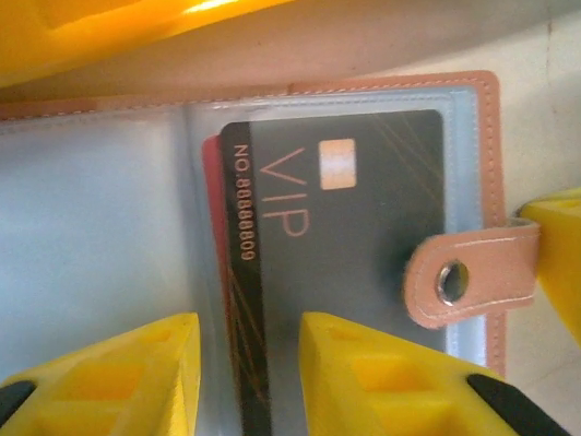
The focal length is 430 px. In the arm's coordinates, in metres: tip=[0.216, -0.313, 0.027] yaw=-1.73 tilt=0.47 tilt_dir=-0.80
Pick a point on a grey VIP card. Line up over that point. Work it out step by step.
Grey VIP card: at (351, 228)
Spot straight below the gripper: (245, 327)
Error right in the image ≈ 0.026 m
Error up in the image ≈ 0.021 m
Image right, in the arm's axes = (cos(yaw), sin(yaw)) = (cos(-1.73), sin(-1.73)) = (-0.159, -0.987)
Image up, in the arm's axes = (-sin(yaw), cos(yaw)) = (0.987, -0.159)
Move = error right * image right + error up * image up = 0.026 * (-0.159, -0.987) + 0.021 * (0.987, -0.159) = (0.017, -0.029) m
New position = tip + move = (0.216, -0.313) + (0.017, -0.029) = (0.233, -0.342) m
Distance to move = sqrt(0.017^2 + (-0.029)^2) = 0.034 m
Lined up before moving (within 0.02 m)? 0.034 >= 0.02, so no
